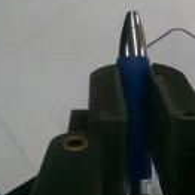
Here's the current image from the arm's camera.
Where along the depth axis is point 24,64, counting from the camera?
The depth is 35.0 cm.

Work out which of point 97,177 and point 185,63 is closer to the camera.
Point 97,177, it seems.

Give me the depth of point 60,75.
33.4 cm.

Find the depth of point 158,20.
Close to 36.8 cm.

Tell me how far into the scene point 61,27 sits, measured from the camera.
Approximately 38.0 cm.

How far away does point 11,146 sit from the point where this was shot?
I'd estimate 29.0 cm.

